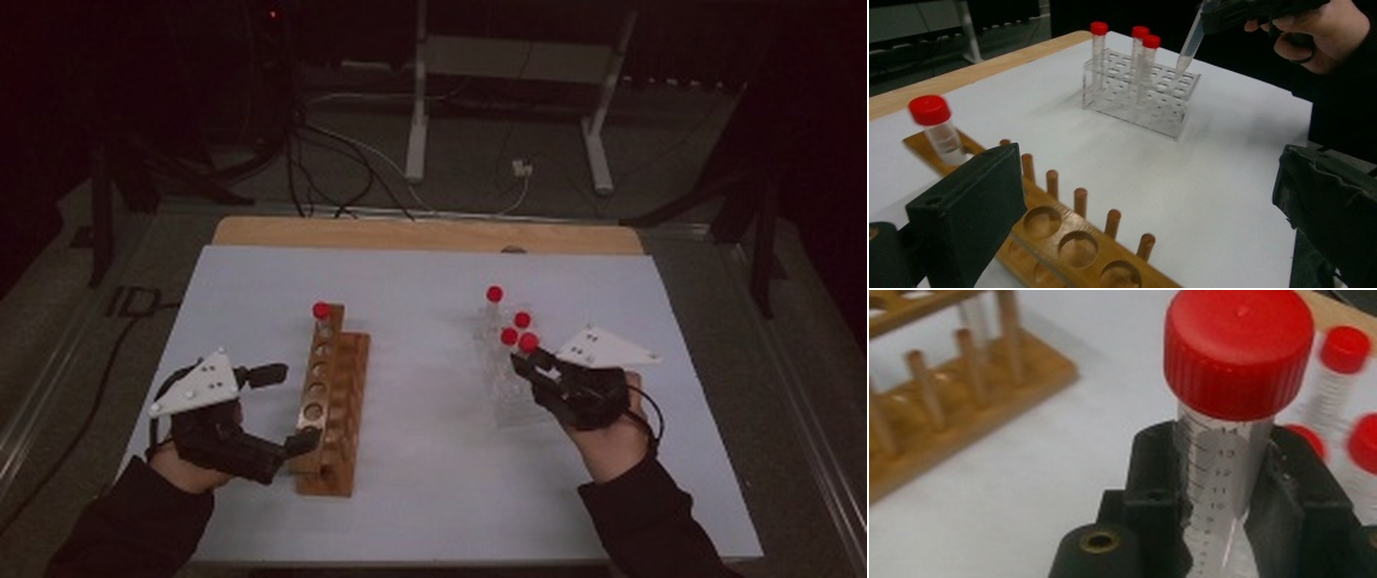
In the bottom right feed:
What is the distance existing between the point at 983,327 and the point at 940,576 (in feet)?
0.546

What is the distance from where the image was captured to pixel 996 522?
0.287 meters

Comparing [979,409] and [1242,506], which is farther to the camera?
[979,409]

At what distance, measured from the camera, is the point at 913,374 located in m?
0.281

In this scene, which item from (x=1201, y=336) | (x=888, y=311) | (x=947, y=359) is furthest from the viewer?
(x=947, y=359)

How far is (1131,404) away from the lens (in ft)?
1.170

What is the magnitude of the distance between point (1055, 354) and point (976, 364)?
3.05 inches

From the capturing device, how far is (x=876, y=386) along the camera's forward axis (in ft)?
1.213

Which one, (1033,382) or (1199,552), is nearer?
(1199,552)

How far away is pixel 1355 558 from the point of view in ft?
0.211

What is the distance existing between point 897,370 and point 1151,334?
0.648ft

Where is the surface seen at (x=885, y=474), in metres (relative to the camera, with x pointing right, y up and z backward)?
(-0.134, -0.023, -0.293)

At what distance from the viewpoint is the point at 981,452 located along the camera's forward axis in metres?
0.324

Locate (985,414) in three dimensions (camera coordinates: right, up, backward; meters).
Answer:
(-0.087, 0.013, -0.326)

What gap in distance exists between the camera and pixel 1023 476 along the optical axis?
12.22 inches

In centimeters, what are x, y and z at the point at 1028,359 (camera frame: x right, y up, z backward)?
(-6.7, 5.4, -36.6)

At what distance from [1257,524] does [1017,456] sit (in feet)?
0.820

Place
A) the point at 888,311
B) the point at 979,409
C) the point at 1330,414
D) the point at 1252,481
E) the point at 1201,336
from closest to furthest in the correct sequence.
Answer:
the point at 1201,336
the point at 1252,481
the point at 1330,414
the point at 888,311
the point at 979,409

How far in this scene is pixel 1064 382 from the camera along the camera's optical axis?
1.182ft

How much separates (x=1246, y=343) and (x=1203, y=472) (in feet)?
0.097

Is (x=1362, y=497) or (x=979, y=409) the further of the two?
(x=979, y=409)

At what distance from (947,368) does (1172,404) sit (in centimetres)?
15.9

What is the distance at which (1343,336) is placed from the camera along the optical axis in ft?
0.647
